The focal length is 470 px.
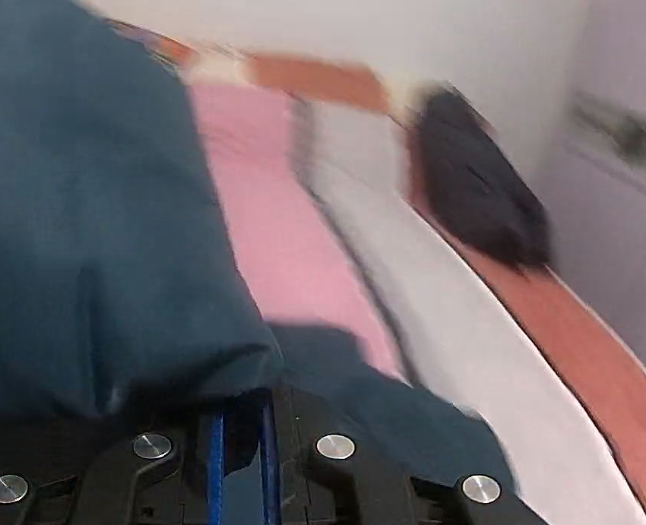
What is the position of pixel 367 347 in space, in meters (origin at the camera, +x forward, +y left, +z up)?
(0.605, -0.059, -0.110)

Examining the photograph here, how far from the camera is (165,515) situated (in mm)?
63

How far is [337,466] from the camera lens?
0.235 feet

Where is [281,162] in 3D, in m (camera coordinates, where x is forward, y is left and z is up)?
(1.169, 0.101, 0.250)

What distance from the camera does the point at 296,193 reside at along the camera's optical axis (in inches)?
40.71

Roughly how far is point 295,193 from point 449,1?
1.116 meters

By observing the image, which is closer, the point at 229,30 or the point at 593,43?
the point at 229,30

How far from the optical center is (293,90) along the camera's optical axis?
1.321 meters

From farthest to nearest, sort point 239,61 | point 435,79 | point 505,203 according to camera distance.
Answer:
point 435,79, point 239,61, point 505,203

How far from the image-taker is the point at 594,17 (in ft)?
5.511

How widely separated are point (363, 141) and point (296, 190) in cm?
35.5

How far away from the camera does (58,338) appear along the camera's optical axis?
0.089 metres

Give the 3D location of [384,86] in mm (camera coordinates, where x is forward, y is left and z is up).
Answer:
(1522, -222, 589)

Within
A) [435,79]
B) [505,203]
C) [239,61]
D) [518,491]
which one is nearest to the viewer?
[518,491]

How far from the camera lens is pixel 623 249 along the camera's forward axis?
1.556 meters

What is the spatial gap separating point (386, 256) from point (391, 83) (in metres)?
0.916

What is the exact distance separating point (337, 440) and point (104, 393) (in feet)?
0.166

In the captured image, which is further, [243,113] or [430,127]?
[430,127]

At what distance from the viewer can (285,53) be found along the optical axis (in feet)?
4.868

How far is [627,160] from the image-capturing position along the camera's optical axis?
5.153 ft

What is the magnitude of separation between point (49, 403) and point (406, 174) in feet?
4.368

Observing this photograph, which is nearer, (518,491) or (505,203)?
(518,491)

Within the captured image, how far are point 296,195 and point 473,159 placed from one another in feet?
1.773
